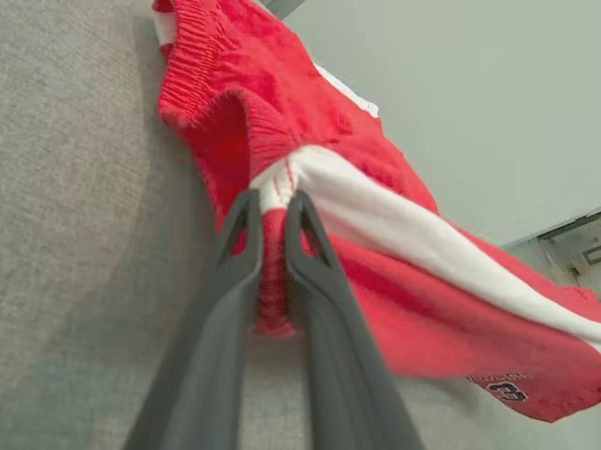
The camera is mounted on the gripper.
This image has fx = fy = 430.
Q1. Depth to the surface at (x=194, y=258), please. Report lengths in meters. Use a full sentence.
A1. The surface at (x=194, y=258) is at a depth of 0.17 m.

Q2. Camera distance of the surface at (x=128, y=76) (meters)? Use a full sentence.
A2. The distance from the camera to the surface at (x=128, y=76) is 0.17 m.

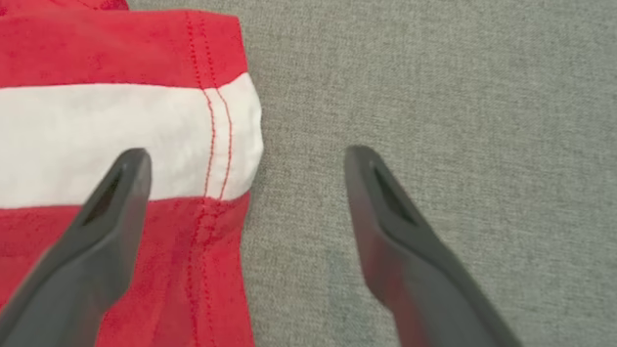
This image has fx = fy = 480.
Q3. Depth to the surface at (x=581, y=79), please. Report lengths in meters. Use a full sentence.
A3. The surface at (x=581, y=79) is at a depth of 0.21 m.

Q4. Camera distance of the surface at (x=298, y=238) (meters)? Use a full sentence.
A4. The distance from the camera to the surface at (x=298, y=238) is 0.17 m.

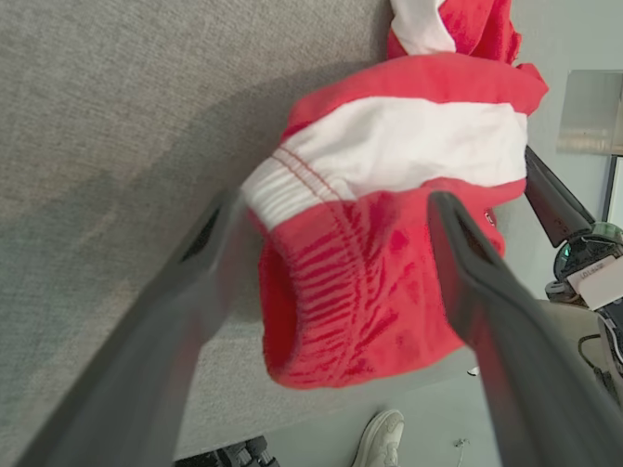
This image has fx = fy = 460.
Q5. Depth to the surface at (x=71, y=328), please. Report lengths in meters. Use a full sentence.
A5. The surface at (x=71, y=328) is at a depth of 0.14 m.

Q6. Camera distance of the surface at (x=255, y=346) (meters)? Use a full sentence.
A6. The distance from the camera to the surface at (x=255, y=346) is 0.21 m.

